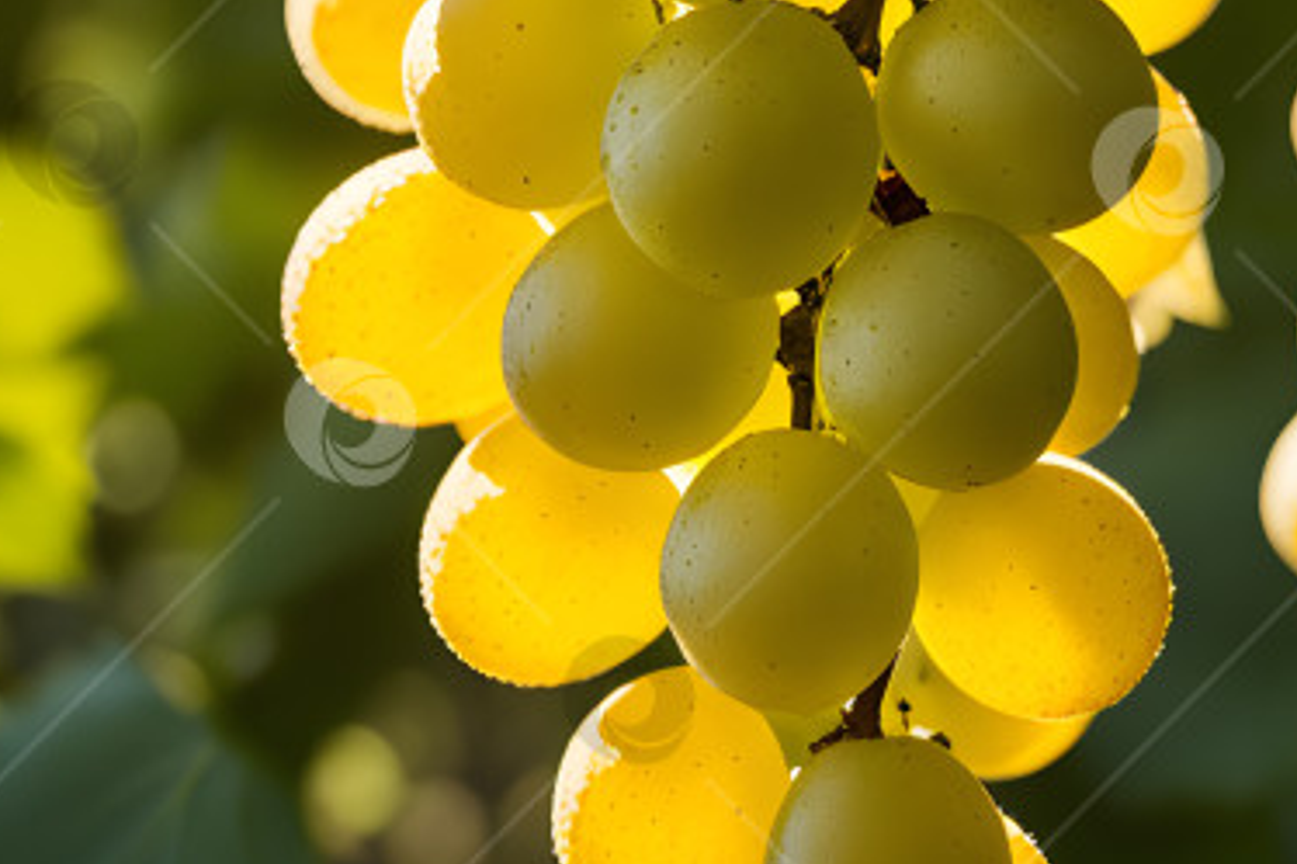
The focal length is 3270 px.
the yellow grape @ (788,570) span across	2 cm
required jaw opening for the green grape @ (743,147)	2 cm
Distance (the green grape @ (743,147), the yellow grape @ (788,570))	3 cm
